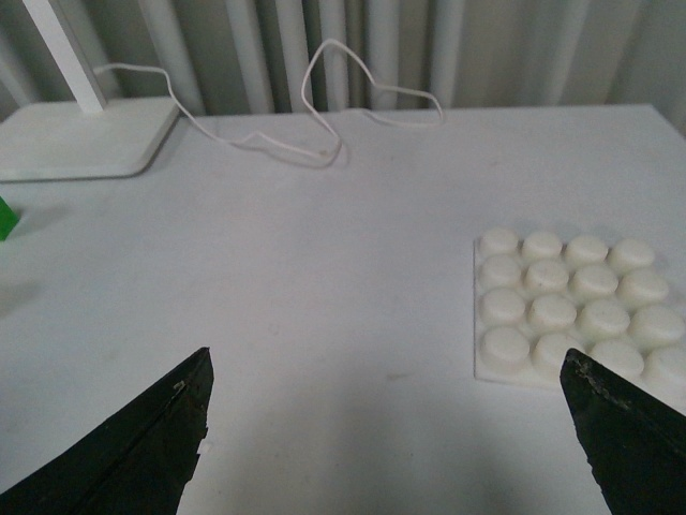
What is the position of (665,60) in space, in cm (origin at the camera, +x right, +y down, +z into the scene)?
(37.0, -23.2, 48.7)

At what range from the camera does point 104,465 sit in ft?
0.207

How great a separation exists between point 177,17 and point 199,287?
1.162 ft

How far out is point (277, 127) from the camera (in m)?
0.503

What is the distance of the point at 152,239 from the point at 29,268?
0.102 metres

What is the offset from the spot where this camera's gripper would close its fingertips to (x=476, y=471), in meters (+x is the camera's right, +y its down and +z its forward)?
(0.064, 0.090, 0.129)

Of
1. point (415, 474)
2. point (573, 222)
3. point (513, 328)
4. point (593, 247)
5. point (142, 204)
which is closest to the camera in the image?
point (415, 474)

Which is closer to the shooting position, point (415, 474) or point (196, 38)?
point (415, 474)

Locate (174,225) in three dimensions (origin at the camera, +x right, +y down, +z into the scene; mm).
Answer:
(-153, -33, 385)

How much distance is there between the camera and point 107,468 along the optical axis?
0.206ft

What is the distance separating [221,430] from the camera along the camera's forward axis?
0.252m

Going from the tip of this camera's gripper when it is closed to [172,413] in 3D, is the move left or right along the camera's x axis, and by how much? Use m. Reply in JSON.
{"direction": "left", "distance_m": 0.040}

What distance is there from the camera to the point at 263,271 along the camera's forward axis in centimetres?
33.8

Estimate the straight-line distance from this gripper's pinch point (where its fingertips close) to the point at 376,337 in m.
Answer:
0.195

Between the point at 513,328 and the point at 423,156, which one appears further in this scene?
the point at 423,156

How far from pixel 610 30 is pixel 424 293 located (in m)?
0.403

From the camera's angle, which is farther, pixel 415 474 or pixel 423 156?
pixel 423 156

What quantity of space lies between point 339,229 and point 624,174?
28.1 cm

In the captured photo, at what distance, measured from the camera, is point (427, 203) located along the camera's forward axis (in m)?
0.391

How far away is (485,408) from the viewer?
0.833ft

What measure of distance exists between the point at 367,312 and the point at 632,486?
0.233 metres

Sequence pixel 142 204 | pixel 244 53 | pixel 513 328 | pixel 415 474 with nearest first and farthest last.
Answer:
pixel 415 474, pixel 513 328, pixel 142 204, pixel 244 53

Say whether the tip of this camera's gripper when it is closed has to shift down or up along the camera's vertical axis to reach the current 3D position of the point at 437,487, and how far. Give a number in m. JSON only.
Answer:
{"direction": "down", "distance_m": 0.097}

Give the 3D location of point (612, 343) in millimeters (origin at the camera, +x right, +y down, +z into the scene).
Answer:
(163, 49, 256)

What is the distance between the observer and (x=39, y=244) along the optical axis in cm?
37.9

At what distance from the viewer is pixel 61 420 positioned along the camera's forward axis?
259 millimetres

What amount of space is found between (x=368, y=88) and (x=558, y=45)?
221mm
